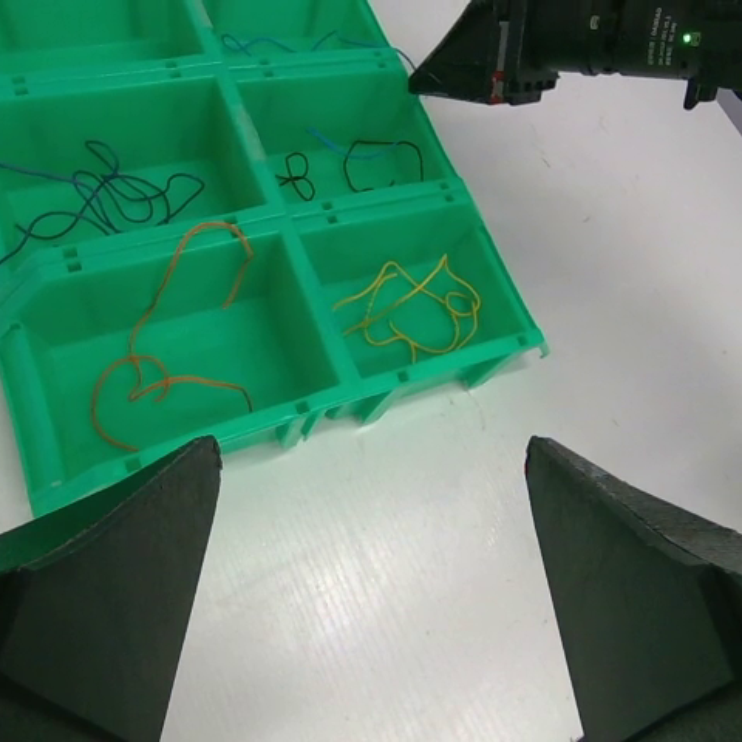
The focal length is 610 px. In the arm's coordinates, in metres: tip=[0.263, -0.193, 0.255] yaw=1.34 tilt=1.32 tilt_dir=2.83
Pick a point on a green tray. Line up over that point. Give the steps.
Green tray: at (149, 78)
Where the gripper would land: (259, 568)
Offset right in the picture ≈ -0.101 m
Offset up in the picture ≈ 0.280 m
Picture right, in the arm's axes = (cos(yaw), sin(yaw)) = (cos(1.34), sin(1.34)) = (0.229, 0.973)
Picture up, in the arm's axes = (-sin(yaw), cos(yaw)) = (-0.973, 0.229)
Move = offset right · picture right + offset up · picture up = -0.101 · (0.229, 0.973) + 0.280 · (-0.973, 0.229) = (-0.296, -0.034) m
New position = tip + move = (0.263, -0.193) + (-0.296, -0.034) = (-0.033, -0.227) m
Length of the move = √((-0.296)² + (-0.034)²) = 0.298 m
Lined up already (within 0.02 m)? 0.298 ≥ 0.02, so no
